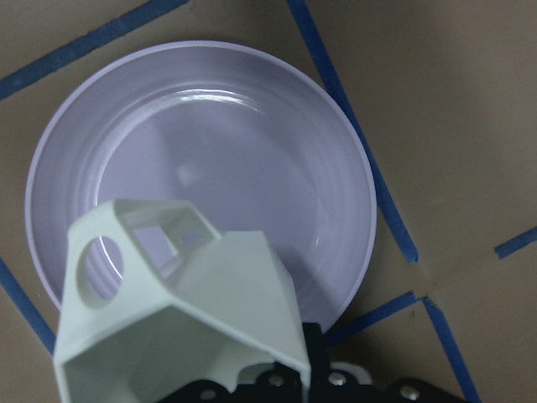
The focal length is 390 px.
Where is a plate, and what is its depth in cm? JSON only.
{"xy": [215, 125], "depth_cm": 23.4}
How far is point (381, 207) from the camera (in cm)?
25.7
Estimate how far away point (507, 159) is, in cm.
25.9
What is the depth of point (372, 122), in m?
0.246
